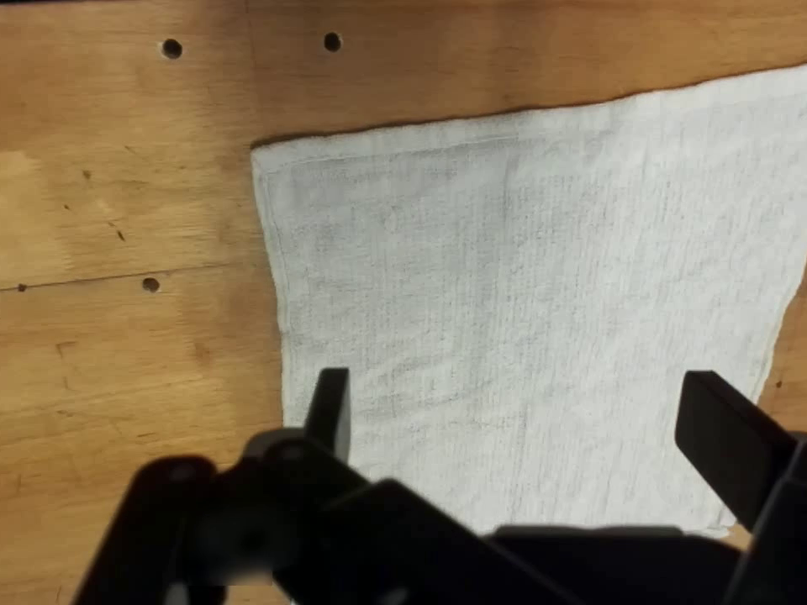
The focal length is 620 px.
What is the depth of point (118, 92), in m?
0.311
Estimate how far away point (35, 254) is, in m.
0.341
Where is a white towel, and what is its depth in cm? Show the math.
Position in the image: (532, 285)
Edge pixels: (282, 373), (795, 293)
Size in the image = sqrt((795 - 282)**2 + (373 - 293)**2) = 519 px
Physical size ~ 37.1 cm
Distance from the camera = focal length * physical size / size in the image = 620 * 37.1 / 519 = 44.3 cm
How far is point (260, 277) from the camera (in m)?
0.370
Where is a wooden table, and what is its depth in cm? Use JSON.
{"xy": [12, 470], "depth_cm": 40.1}
